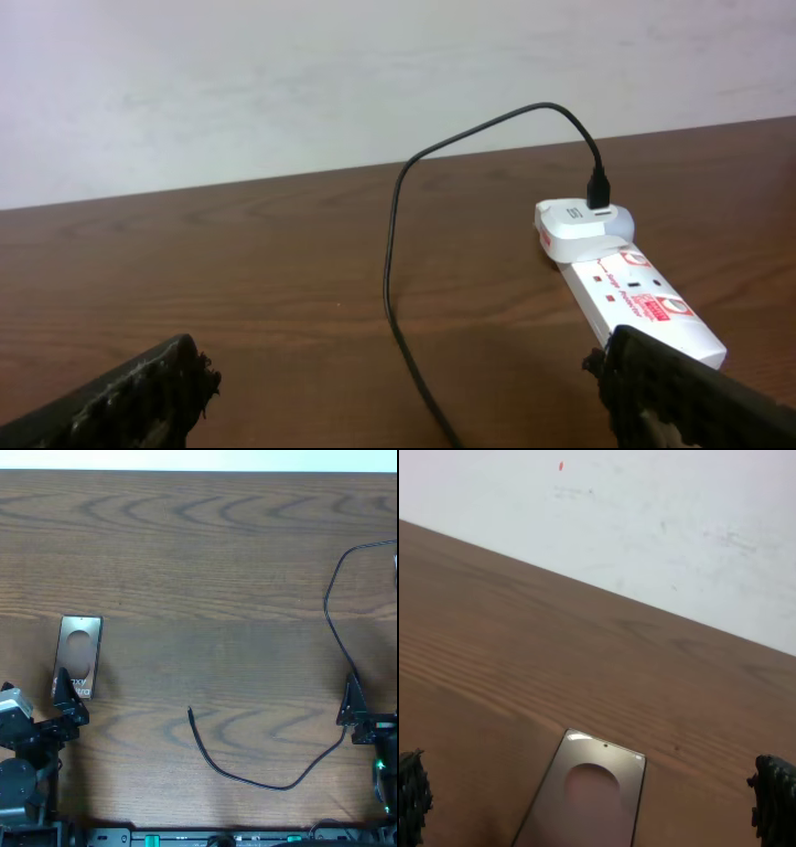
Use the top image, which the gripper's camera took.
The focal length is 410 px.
Q1. Say the depth of the black plug @ (601, 193).
[a] 27.1 in
[b] 13.1 in
A1. b

Q2. How far must the jaws travel forward to reach the level of the white adapter @ (578, 230)?
[a] 29.1 in
[b] 8.7 in
[c] 13.0 in
[d] 19.5 in
A2. b

Q3. Does the black plug @ (601, 193) sit on the left-hand side of the gripper in this picture?
[a] No
[b] Yes
A3. a

Q4. From the fingertips, how far forward (along the gripper axis) is the socket @ (634, 293)?
[a] 7.0 in
[b] 4.9 in
A4. a

Q5. Would the gripper have to move left or right to meet the socket @ (634, 293)?
[a] right
[b] left
A5. a

